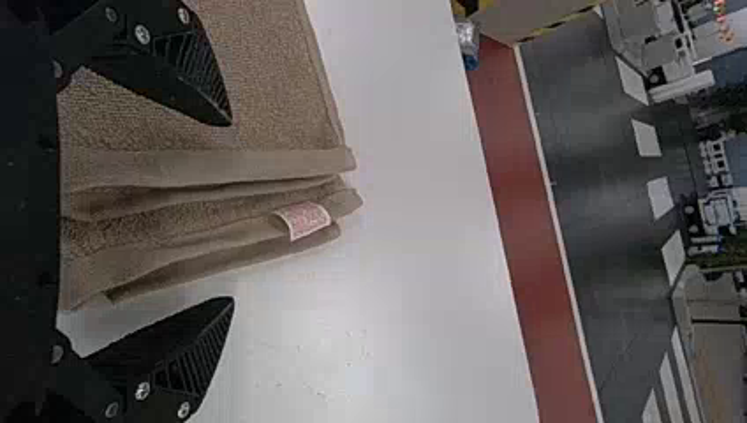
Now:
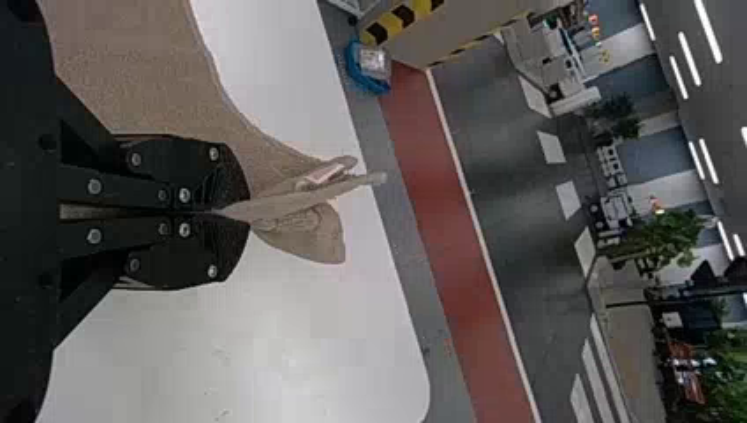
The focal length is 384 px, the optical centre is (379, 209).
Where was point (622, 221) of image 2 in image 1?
[724, 227]
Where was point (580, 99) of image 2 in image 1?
[686, 85]
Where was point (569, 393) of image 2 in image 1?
[642, 410]
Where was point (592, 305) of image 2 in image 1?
[676, 318]
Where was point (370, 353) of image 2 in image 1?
[484, 380]
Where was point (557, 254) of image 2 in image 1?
[641, 258]
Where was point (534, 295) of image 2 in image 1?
[611, 299]
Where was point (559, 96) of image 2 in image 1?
[661, 80]
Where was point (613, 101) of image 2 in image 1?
[728, 88]
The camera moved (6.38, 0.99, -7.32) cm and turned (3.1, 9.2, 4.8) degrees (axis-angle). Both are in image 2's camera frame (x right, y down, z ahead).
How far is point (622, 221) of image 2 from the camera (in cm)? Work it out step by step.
Match in image 1: (724, 227)
Lens distortion: small
Without the rotation = (724, 227) rotated by (-3.1, -9.2, -4.8) degrees = (627, 221)
Shift in x = 627 - 622 = 5 px, too small to triangulate
Depth by eye ≈ 786.4 cm
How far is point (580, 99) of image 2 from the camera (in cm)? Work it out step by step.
Match in image 1: (686, 85)
Lens distortion: small
Without the rotation = (686, 85) rotated by (-3.1, -9.2, -4.8) degrees = (583, 99)
Shift in x = 583 - 580 = 3 px, too small to triangulate
Depth by eye ≈ 770.4 cm
